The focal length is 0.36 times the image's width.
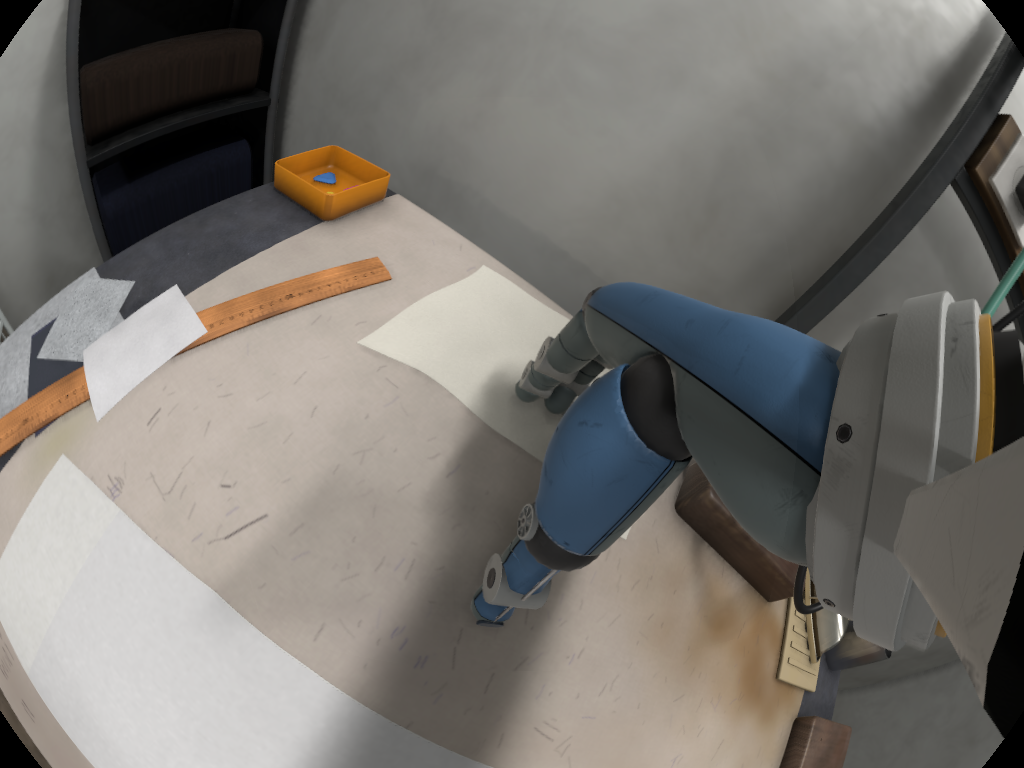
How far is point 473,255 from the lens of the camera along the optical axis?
435mm

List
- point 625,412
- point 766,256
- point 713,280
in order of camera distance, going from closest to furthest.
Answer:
point 625,412 → point 766,256 → point 713,280

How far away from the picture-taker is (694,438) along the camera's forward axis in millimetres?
92

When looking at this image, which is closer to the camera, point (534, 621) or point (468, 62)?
point (534, 621)

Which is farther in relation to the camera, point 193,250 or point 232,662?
point 193,250

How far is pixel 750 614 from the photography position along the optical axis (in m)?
0.29

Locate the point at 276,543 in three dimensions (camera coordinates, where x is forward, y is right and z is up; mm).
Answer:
(187, -153, -103)

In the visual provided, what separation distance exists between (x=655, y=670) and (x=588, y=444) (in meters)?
0.27

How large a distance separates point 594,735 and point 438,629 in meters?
0.15

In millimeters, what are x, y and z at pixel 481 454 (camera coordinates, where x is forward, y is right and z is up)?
(289, -24, -56)

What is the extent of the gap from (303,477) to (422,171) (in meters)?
0.51

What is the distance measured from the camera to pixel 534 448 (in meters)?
0.31

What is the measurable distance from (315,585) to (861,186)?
2.066 ft

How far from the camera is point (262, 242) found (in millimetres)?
315

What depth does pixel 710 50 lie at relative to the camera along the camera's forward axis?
0.24 metres

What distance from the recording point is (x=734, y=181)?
0.32 metres

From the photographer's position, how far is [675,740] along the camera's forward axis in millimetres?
188

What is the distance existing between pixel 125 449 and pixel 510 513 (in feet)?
1.02

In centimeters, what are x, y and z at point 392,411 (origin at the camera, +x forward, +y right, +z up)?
(27.8, -9.4, -2.2)

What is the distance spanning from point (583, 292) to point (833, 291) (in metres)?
0.34

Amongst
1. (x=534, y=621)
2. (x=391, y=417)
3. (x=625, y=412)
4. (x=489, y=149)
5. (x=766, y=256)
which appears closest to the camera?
(x=625, y=412)

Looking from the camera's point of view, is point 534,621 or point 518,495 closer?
point 534,621

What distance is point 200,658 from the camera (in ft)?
0.39
